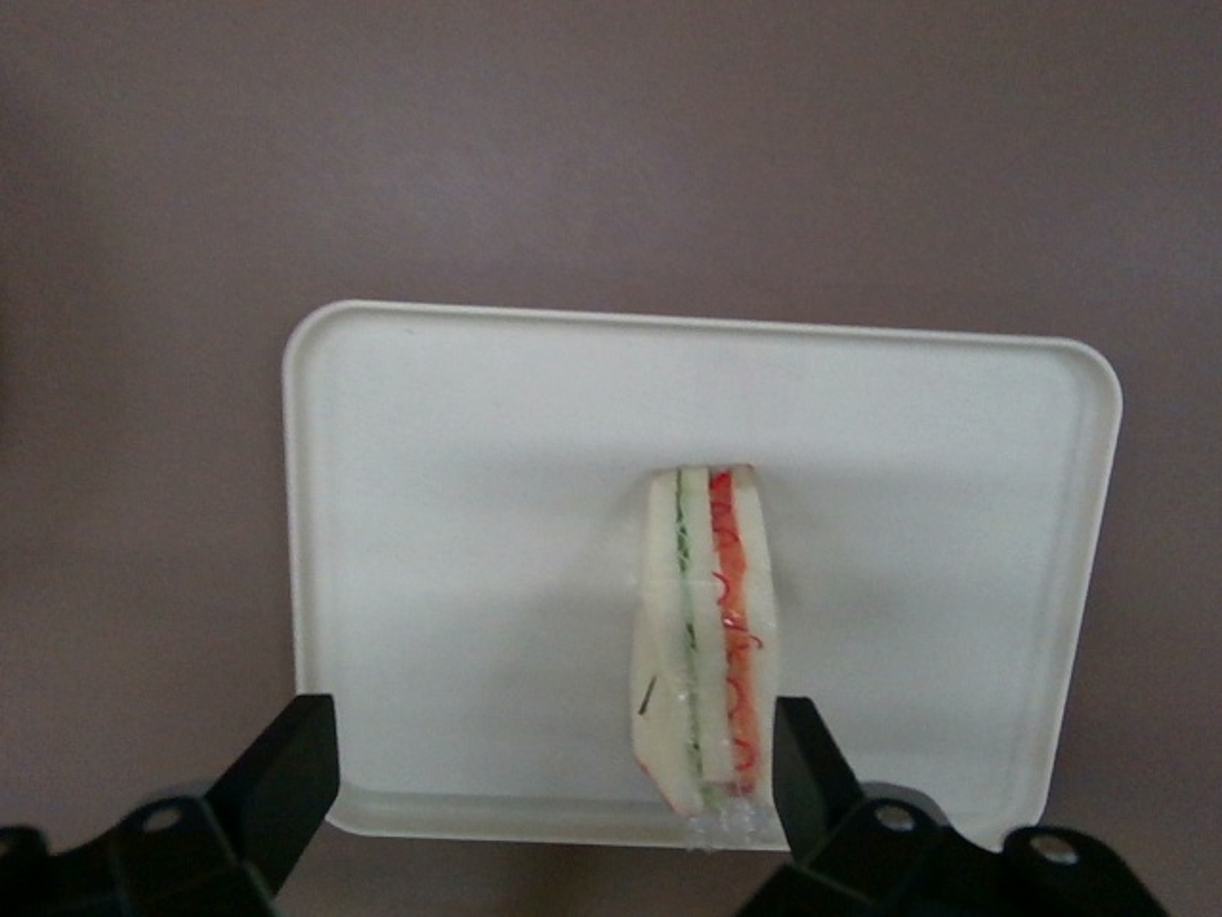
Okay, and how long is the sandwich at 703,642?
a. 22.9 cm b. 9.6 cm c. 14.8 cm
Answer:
c.
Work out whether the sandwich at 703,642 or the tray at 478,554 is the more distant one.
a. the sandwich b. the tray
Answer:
b.
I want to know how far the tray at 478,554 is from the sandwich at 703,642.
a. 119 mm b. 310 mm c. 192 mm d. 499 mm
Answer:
a.
